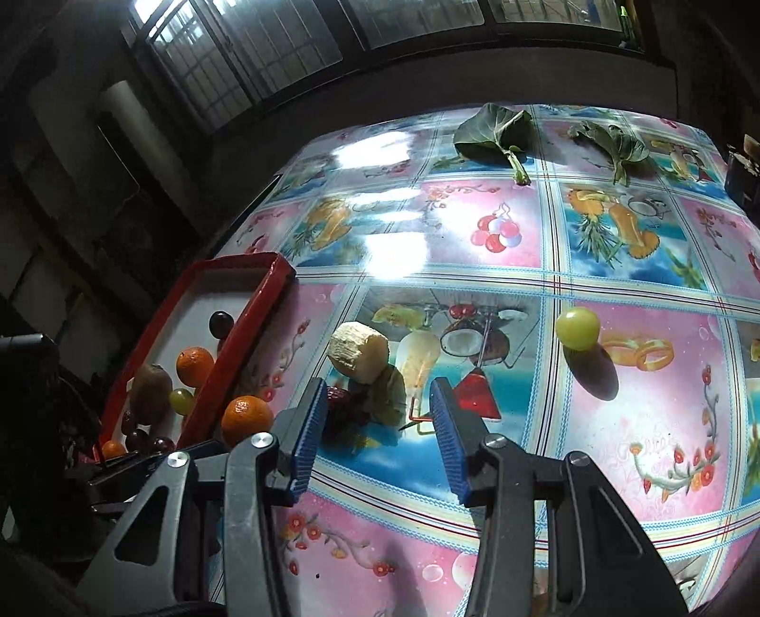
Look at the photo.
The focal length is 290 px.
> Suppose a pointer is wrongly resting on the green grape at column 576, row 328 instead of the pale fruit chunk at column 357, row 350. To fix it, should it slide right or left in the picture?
left
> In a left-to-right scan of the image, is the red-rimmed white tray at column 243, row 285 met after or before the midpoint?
before
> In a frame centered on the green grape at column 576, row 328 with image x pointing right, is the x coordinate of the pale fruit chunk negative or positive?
negative
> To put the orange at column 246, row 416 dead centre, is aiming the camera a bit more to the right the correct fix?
no
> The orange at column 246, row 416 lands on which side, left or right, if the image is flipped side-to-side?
right
